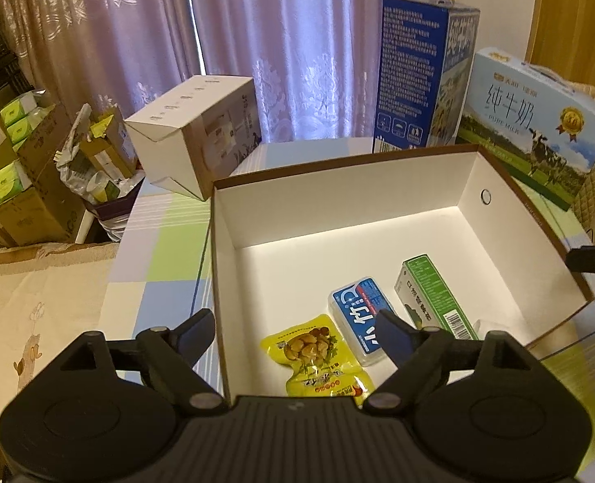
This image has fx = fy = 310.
Identify whichever of the brown-rimmed white cardboard box at (344, 197) and the curtains at (296, 58) lies farther from the camera.
Answer: The curtains.
Along the viewing direction, how far away is point (44, 184)?
Answer: Around 712 millimeters.
Determine the distance from the green-and-white carton at (432, 295) to the curtains at (296, 58).
Answer: Around 1239 millimeters.
What is the depth value of the open box at (483, 177)?
Answer: Around 347 millimeters.
